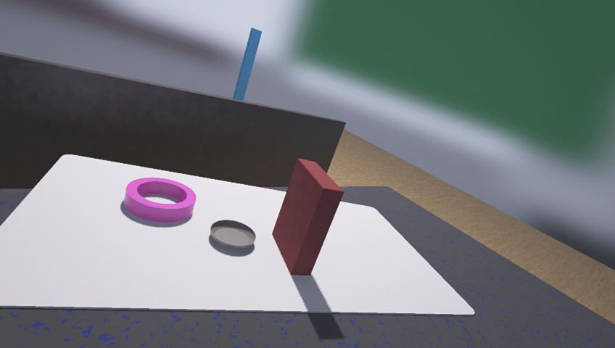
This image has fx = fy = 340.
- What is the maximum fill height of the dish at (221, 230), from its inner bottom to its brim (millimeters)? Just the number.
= 11
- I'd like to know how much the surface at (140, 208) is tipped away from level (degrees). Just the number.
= 90
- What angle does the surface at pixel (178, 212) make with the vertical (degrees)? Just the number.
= 0
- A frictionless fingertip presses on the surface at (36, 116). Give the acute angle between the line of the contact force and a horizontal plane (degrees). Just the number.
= 0
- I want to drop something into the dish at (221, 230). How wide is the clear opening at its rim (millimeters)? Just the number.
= 70
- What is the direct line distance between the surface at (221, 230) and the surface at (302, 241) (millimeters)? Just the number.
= 144
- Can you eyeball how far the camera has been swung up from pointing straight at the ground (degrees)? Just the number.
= 72
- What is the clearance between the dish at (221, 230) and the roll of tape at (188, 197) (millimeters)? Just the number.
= 46
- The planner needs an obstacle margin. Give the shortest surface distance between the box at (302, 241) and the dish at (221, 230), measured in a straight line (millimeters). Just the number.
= 39
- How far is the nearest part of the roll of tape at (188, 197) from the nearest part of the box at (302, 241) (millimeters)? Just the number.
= 137
